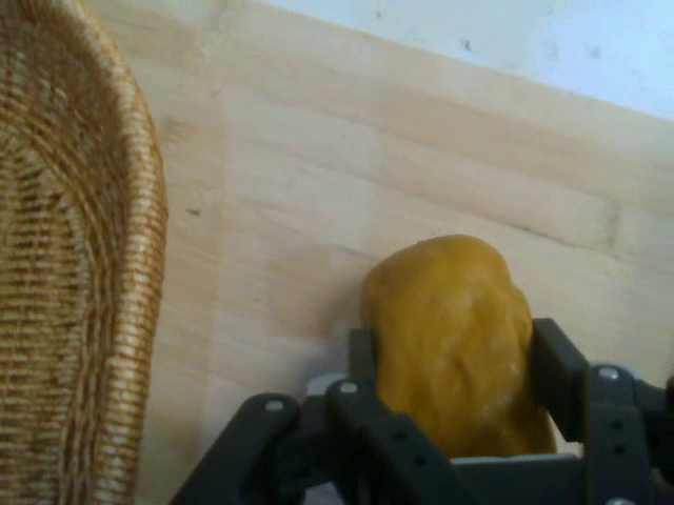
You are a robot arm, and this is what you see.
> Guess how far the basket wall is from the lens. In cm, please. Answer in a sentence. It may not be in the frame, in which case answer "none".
Its depth is about 25.1 cm.
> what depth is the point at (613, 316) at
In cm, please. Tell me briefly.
Close to 25.0 cm.
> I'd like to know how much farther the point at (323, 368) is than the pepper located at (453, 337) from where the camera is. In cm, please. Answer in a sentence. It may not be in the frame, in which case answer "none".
The point at (323, 368) is farther by 7.2 cm.
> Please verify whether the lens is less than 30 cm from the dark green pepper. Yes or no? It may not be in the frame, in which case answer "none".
none
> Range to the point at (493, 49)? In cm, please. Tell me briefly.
Roughly 29.3 cm from the viewpoint.
